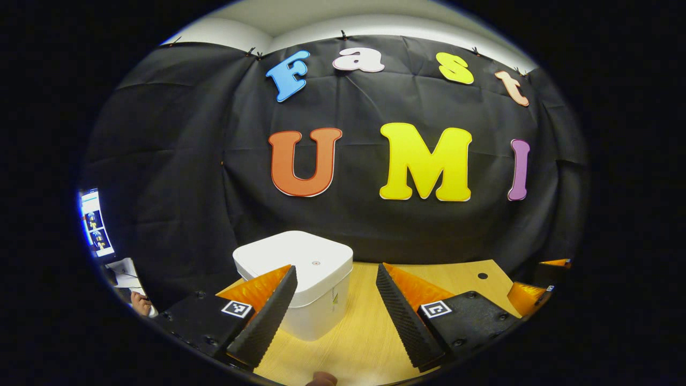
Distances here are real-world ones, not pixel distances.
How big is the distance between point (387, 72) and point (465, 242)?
2.740 feet

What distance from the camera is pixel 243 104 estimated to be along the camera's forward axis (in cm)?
61.9

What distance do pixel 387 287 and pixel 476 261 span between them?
2.578ft

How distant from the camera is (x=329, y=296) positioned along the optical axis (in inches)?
10.18

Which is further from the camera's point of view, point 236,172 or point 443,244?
point 236,172

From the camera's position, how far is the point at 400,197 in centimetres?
54.5

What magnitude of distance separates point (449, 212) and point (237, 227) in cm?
92.6

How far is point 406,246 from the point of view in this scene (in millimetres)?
596

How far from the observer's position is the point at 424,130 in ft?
1.631

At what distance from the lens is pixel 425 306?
6.6 cm

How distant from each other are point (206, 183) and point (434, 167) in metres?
0.942

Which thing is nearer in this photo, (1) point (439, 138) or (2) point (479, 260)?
(1) point (439, 138)

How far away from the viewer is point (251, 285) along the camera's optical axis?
0.311 ft

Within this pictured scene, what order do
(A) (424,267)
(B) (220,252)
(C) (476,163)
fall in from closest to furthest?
(C) (476,163) → (A) (424,267) → (B) (220,252)

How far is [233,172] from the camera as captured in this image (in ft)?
2.173

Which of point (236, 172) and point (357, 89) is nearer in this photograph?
point (357, 89)

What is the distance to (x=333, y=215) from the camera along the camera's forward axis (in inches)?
24.41

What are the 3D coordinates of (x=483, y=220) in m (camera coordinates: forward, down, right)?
(0.493, 0.102, 0.549)

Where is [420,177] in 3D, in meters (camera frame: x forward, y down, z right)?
(0.517, -0.076, 0.256)

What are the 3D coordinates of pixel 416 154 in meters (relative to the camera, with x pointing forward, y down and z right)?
(0.509, -0.162, 0.244)

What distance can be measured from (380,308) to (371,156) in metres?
0.553

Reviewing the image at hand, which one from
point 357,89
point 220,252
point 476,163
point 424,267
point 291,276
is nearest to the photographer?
point 291,276

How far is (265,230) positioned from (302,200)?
270 mm
